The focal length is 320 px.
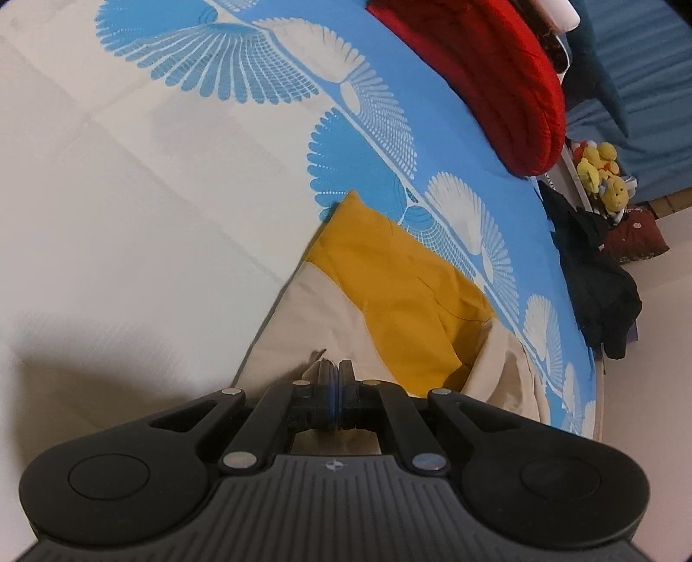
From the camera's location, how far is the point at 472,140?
1.917 feet

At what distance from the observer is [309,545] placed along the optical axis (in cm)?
3.8

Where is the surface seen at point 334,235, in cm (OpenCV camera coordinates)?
(-0.3, -4.2, 24.6)

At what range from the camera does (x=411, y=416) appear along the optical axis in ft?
0.266

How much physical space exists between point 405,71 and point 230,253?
503 mm

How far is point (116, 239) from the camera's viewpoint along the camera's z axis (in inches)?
6.17

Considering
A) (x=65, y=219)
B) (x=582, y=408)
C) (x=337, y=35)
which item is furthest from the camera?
(x=582, y=408)

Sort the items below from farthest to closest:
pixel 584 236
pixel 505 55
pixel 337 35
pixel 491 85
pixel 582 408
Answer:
pixel 584 236 > pixel 582 408 > pixel 491 85 > pixel 505 55 > pixel 337 35

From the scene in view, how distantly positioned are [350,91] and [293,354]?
324mm

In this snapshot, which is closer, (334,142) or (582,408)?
(334,142)

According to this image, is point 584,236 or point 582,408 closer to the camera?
point 582,408

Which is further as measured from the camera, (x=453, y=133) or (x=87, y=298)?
(x=453, y=133)

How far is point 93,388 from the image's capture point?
0.130 m

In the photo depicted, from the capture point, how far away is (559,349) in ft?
2.086

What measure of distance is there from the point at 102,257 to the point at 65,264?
2.4 cm

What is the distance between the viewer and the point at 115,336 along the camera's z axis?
0.145 m

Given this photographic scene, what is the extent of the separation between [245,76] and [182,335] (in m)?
0.243

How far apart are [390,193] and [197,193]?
212 mm

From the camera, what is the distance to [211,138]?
213 mm

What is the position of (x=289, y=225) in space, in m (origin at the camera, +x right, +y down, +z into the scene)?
(-0.037, -0.049, 0.240)

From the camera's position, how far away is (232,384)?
18.2 centimetres

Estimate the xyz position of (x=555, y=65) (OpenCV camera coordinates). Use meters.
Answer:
(0.543, -0.558, 0.509)

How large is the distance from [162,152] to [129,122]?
0.038 m
